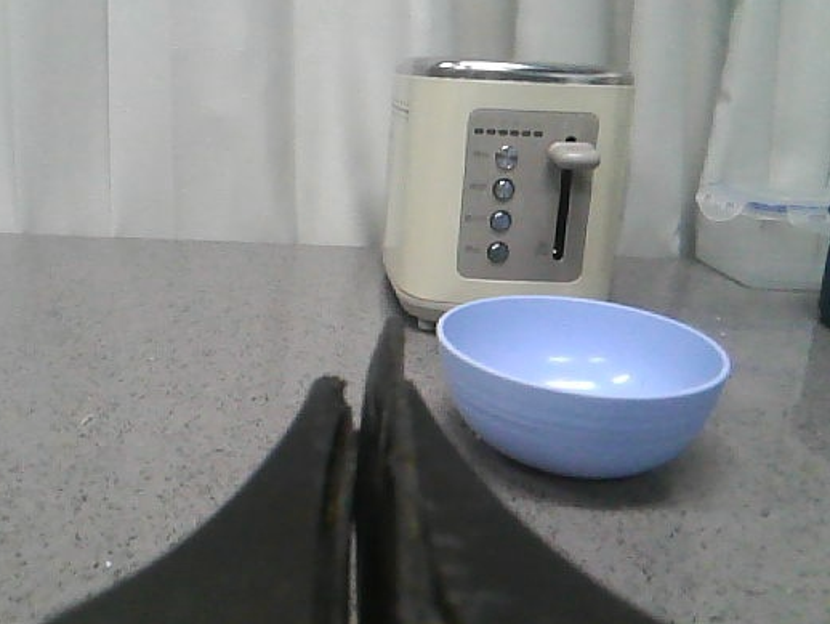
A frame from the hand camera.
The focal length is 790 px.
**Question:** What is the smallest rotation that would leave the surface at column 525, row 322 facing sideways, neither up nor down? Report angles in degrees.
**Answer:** 25 deg

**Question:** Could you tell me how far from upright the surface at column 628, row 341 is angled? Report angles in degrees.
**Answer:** 21 deg

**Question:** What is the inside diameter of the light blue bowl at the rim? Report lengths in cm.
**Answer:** 12.8 centimeters

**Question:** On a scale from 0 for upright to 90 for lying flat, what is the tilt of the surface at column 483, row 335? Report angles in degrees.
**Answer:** 24 deg

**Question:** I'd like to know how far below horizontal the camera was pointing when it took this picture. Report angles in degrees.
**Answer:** 18 deg

